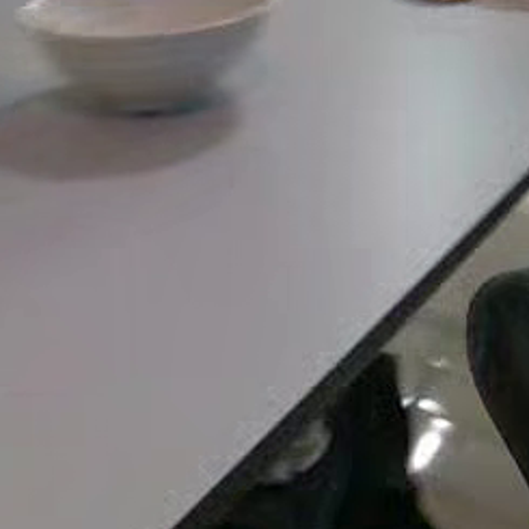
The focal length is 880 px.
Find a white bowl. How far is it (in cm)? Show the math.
Pixel: (109, 39)
Endpoints: (48, 51), (253, 35)
Apparent span = sqrt((253 - 48)**2 + (51 - 35)**2) = 206 px
Actual span ~ 11.1 cm
Depth = focal length * actual span / apparent span = 880 * 11.1 / 206 = 47.4 cm
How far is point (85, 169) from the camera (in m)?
0.453
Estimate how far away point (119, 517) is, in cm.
25.1
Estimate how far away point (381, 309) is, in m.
0.330
